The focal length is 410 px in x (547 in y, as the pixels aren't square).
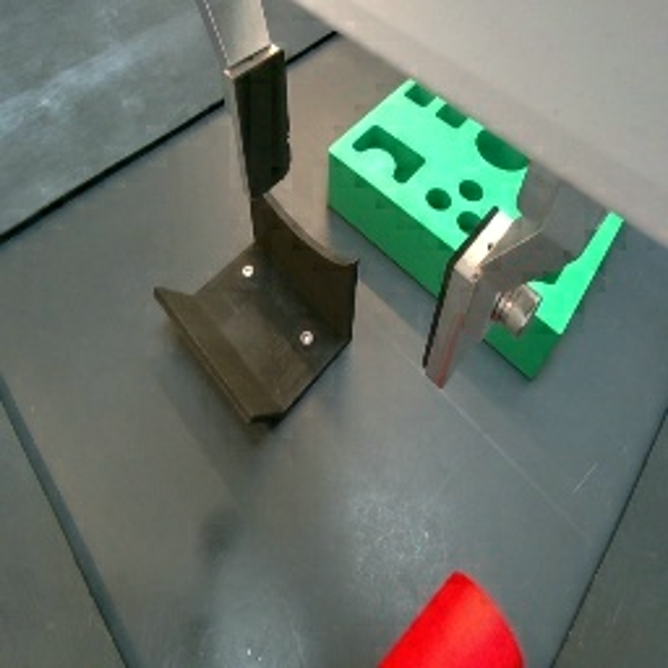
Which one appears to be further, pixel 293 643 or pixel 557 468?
pixel 557 468

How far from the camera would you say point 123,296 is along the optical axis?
0.36 m

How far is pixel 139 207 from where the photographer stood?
1.346 feet

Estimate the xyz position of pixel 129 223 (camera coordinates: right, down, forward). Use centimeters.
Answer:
(-19.5, -8.2, 40.1)

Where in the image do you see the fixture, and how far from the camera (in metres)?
[262, 319], 0.343 metres

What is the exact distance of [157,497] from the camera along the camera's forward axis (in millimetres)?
284

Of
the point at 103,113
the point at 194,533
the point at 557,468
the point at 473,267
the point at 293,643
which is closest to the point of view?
the point at 473,267

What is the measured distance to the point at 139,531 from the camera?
0.899ft

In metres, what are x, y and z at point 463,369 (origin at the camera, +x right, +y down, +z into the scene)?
(0.112, 0.022, 0.334)

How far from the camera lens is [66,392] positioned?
1.044 ft

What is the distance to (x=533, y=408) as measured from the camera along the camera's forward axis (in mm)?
319

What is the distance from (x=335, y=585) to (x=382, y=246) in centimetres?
22.6

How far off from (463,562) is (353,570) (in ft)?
0.24

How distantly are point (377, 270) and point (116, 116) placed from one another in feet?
0.99

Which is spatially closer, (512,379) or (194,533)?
(194,533)

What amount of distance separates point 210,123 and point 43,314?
238 millimetres

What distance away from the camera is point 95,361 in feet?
1.09

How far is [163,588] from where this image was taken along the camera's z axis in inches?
10.18
